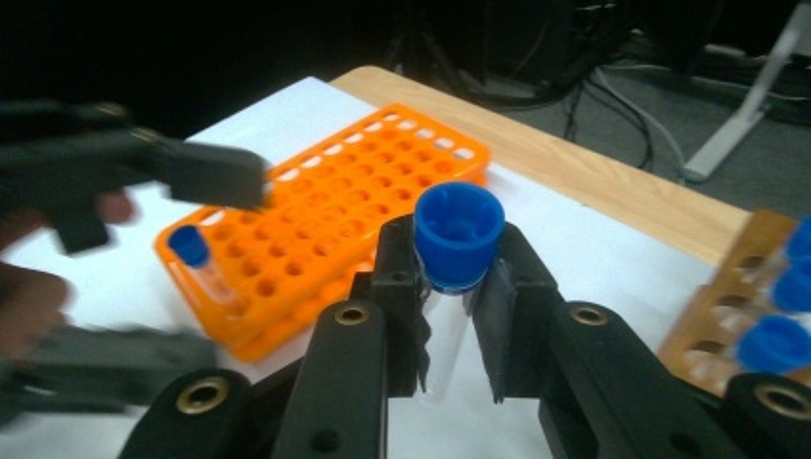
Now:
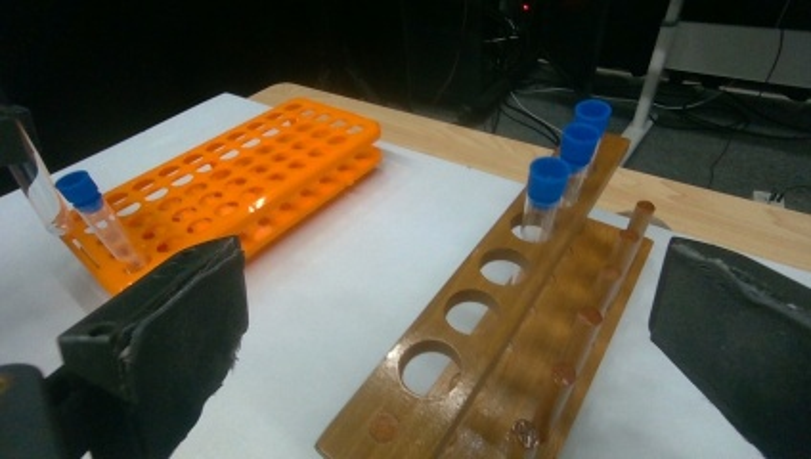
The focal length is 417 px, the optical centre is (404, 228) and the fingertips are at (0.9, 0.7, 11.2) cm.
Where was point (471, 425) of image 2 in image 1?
out of view
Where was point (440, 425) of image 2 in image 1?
out of view
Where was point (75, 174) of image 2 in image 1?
[185, 231]
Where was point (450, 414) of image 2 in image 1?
out of view
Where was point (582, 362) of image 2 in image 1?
out of view
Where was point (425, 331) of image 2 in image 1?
out of view
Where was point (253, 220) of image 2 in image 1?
[357, 262]
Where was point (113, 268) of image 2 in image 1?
[210, 310]
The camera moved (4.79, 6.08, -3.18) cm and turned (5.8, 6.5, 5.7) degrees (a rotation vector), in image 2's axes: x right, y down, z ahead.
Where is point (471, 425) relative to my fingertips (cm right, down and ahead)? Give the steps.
Match in image 1: out of view, so can't triangulate
Depth ≈ 20.4 cm
Right of the camera = (x − centre x) × depth / focal length = (471 − 404) × 20.4 / 417 = 3.3 cm
Down from the camera = (y − centre y) × depth / focal length = (425 − 228) × 20.4 / 417 = 9.6 cm
From the fingertips = (right, down, depth) − fingertips = (3.3, 9.6, 20.4) − (0.9, 0.7, 11.2) = (2.4, 8.9, 9.2) cm
Is that point where the fingertips would close? no
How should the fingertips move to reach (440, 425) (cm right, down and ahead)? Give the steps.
Match in image 1: out of view, so can't triangulate
Depth ≈ 13.7 cm
Right of the camera = (x − centre x) × depth / focal length = (440 − 404) × 13.7 / 417 = 1.2 cm
Down from the camera = (y − centre y) × depth / focal length = (425 − 228) × 13.7 / 417 = 6.5 cm
From the fingertips = (right, down, depth) − fingertips = (1.2, 6.5, 13.7) − (0.9, 0.7, 11.2) = (0.3, 5.8, 2.5) cm
Is that point where the fingertips would close? no
